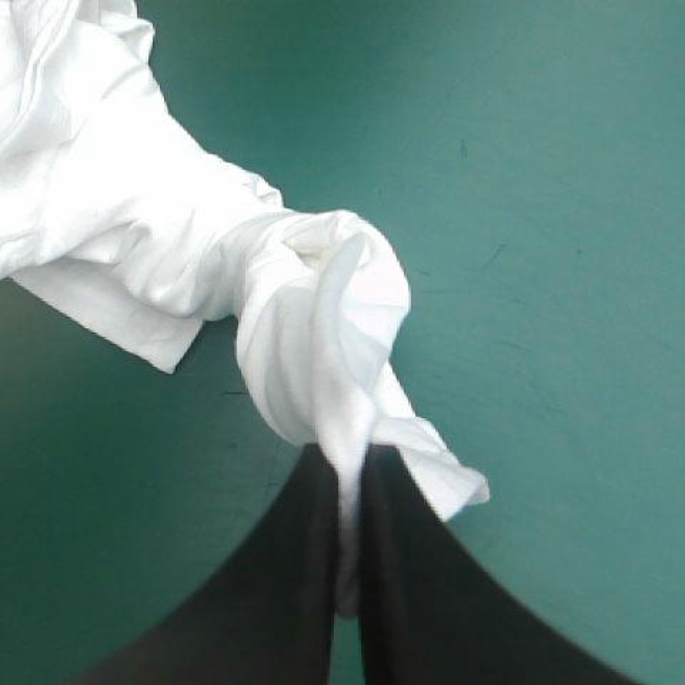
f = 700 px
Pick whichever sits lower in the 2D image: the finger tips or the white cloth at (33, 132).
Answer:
the finger tips
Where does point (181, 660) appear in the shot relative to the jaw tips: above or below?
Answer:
below
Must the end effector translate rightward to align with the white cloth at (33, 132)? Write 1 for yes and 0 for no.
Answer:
0
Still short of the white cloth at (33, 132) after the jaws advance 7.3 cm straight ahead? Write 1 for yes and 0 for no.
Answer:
1
